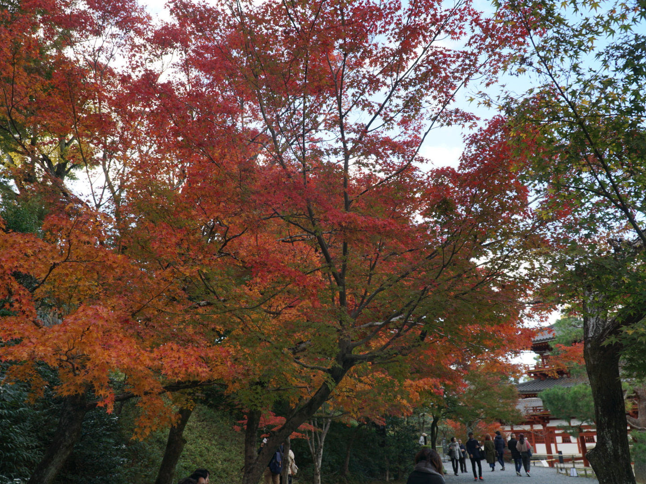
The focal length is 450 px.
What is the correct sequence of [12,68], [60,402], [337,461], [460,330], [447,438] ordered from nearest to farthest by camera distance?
[460,330]
[12,68]
[60,402]
[337,461]
[447,438]

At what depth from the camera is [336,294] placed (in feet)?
27.6

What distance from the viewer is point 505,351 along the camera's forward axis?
14.9 meters

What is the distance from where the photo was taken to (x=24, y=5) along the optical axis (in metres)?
10.8

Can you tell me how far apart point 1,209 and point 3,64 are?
6243mm

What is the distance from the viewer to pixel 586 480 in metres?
17.0

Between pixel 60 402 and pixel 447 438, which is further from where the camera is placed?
pixel 447 438

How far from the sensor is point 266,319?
8102 millimetres

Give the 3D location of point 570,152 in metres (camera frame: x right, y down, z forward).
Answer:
(3.68, -1.33, 6.80)

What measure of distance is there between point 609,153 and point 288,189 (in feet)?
16.2

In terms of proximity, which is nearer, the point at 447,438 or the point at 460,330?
the point at 460,330

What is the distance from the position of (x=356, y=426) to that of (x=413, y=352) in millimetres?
14053

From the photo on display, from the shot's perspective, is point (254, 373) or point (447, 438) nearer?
point (254, 373)

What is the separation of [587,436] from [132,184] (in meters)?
24.4

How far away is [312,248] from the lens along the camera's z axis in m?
9.77

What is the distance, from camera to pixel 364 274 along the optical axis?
8.51 metres

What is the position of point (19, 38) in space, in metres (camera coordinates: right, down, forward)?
(-6.15, -4.12, 9.14)

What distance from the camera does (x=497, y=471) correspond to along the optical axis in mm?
21033

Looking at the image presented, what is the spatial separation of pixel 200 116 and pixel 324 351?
5.05m

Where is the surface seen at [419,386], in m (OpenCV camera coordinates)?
(2.51, 3.77, 11.86)

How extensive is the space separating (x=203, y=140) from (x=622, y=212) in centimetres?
695

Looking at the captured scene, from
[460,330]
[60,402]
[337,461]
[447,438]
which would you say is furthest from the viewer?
[447,438]

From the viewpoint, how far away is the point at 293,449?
64.1ft
